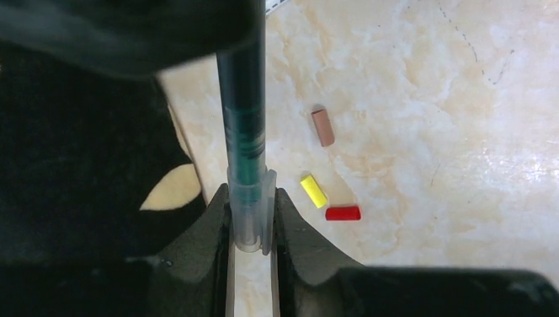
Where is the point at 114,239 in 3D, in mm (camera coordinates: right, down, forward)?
(-162, 80, 349)

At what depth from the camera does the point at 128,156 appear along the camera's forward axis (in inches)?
13.92

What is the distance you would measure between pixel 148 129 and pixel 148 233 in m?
0.106

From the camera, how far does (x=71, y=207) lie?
0.321 m

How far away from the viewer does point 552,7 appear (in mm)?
218

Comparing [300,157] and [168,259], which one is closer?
[168,259]

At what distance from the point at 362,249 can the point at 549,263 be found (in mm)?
138

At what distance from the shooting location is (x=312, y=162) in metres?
0.336

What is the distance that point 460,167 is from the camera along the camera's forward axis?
10.94 inches

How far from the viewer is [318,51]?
0.293m

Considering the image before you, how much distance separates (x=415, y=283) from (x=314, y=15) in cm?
27.7

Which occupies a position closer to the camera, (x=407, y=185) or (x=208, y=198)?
(x=407, y=185)

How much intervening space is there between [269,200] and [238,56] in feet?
0.181

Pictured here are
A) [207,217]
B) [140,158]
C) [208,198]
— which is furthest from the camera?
[208,198]

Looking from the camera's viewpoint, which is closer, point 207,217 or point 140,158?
point 207,217

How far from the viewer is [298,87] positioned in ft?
1.026

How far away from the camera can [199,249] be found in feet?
0.271

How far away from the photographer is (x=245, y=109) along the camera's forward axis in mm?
76

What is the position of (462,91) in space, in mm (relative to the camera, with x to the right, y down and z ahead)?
(126, -46, 257)

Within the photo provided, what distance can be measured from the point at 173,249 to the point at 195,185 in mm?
326

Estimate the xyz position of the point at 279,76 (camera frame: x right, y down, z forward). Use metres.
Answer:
(-0.001, -0.072, 0.317)

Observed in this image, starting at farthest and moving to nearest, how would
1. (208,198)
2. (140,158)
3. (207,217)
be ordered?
(208,198) > (140,158) > (207,217)

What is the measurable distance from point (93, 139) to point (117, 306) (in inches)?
13.24
